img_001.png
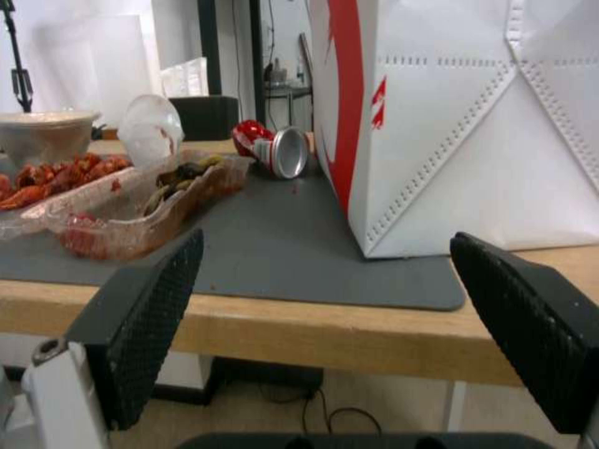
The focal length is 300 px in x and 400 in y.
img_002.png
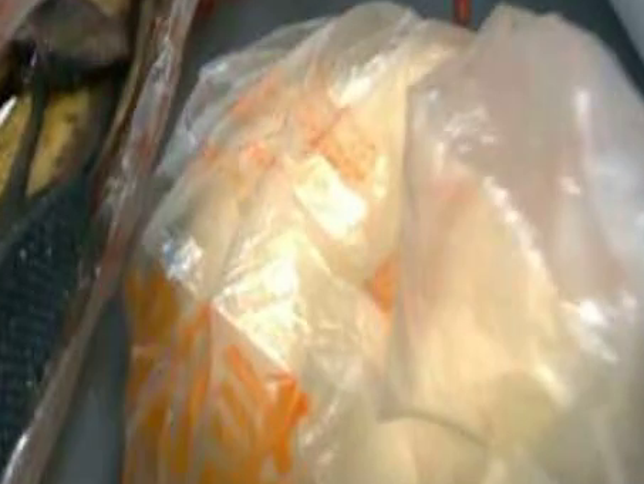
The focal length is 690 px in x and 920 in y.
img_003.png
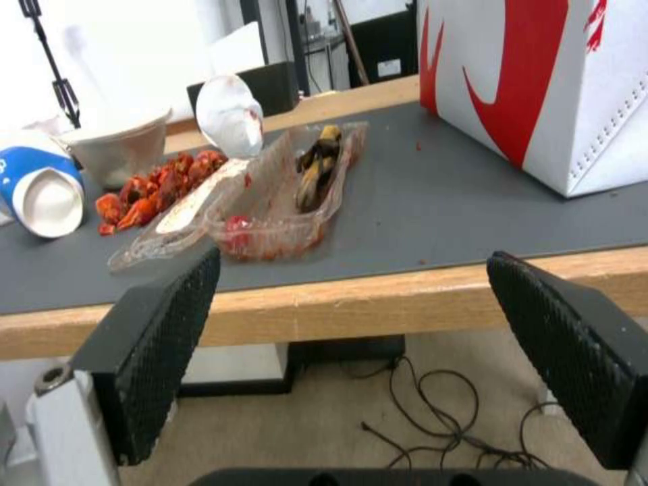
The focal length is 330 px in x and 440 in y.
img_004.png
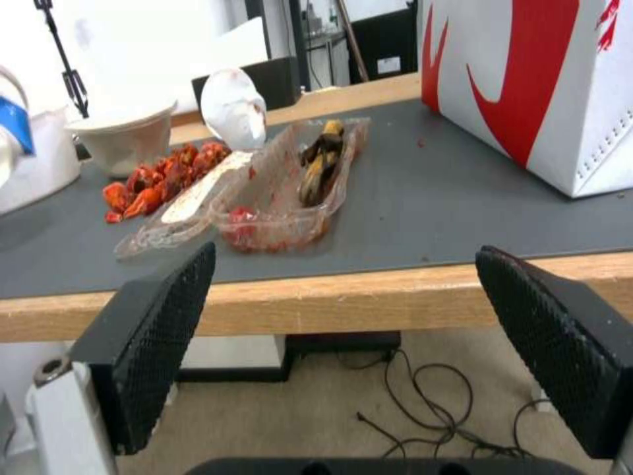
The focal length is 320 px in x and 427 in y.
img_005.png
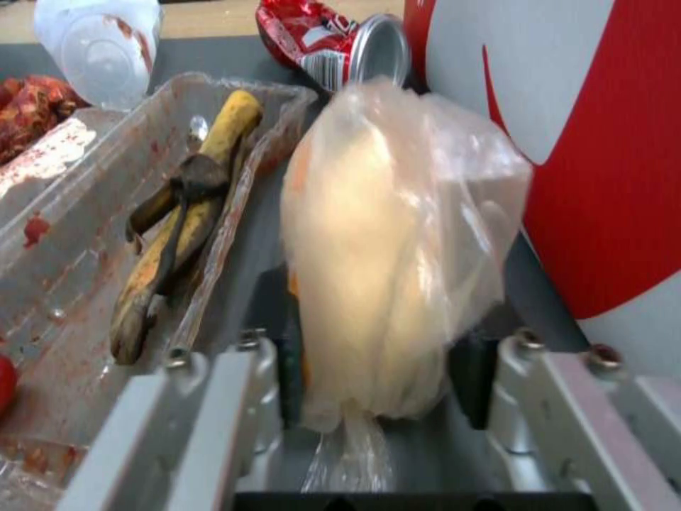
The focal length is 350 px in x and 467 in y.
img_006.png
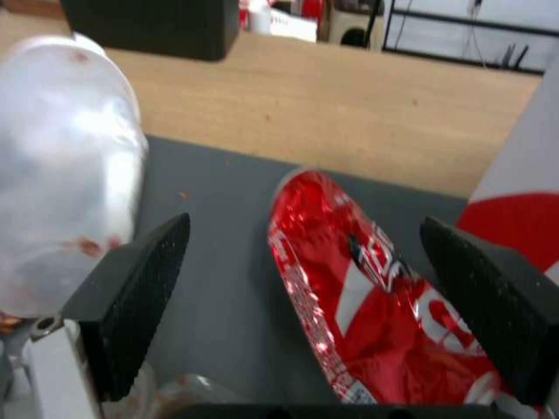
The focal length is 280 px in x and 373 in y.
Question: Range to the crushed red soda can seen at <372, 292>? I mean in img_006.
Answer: 15.9 centimetres

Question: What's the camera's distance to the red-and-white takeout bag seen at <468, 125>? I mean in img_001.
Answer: 18.4 centimetres

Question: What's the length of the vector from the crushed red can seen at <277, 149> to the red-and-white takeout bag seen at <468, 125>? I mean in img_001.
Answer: 22.9 centimetres

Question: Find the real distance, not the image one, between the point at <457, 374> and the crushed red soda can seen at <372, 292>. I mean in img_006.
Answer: 4.8 centimetres

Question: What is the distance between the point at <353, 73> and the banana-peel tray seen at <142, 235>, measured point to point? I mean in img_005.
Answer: 14.0 centimetres

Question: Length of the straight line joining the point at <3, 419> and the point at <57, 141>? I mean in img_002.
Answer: 5.0 centimetres

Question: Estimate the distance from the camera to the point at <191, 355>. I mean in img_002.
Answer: 9.2 centimetres

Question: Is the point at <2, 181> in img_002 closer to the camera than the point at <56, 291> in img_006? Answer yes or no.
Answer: yes

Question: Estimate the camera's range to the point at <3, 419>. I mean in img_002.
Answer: 9.4 centimetres

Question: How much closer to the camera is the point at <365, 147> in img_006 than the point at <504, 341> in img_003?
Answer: 86.7 centimetres

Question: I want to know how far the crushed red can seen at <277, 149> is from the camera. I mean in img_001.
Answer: 37.2 centimetres

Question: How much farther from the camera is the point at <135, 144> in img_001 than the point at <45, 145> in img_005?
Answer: 22.3 centimetres

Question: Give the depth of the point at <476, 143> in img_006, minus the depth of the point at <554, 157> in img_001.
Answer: 12.2 centimetres

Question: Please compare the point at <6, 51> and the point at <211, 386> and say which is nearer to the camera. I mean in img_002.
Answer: the point at <211, 386>

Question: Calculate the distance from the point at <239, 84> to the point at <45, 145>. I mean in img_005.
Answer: 11.9 centimetres

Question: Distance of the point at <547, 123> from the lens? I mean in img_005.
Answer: 12.3 centimetres

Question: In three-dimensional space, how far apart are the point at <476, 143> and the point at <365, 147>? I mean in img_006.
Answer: 13.3 centimetres

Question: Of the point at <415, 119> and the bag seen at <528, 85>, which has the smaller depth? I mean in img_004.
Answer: the bag seen at <528, 85>

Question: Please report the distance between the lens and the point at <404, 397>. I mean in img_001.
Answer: 111.5 centimetres

